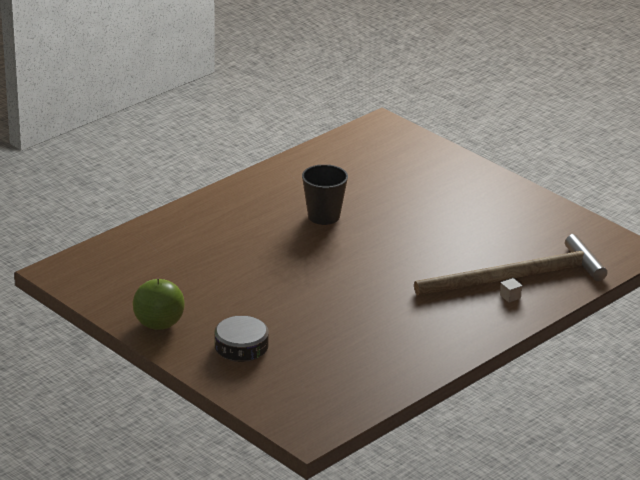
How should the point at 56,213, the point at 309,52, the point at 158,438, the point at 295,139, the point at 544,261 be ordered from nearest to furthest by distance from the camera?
the point at 544,261
the point at 158,438
the point at 56,213
the point at 295,139
the point at 309,52

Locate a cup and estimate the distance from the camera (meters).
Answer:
[324,192], 3.603 meters

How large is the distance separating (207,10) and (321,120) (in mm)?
424

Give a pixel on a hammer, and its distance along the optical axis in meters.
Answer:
(518, 269), 3.501 meters

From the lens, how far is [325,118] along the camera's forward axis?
5.368m

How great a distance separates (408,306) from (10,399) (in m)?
1.194

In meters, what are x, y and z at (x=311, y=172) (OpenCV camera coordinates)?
(-0.015, -0.117, 3.657)

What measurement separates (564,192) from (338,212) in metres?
1.534

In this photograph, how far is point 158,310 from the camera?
3.319 m

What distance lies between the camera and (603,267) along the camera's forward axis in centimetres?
350.2

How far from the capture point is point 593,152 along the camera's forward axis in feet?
17.211

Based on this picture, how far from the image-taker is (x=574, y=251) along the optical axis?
356.0cm

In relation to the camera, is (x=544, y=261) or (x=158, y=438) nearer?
(x=544, y=261)

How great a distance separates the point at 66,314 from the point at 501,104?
2257 mm

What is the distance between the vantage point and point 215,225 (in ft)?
11.943

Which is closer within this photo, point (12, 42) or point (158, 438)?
point (158, 438)

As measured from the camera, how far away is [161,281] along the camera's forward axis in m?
3.348

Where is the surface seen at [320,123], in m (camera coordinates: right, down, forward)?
(0.001, -0.295, 5.345)

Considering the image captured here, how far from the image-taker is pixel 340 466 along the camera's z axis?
163.44 inches
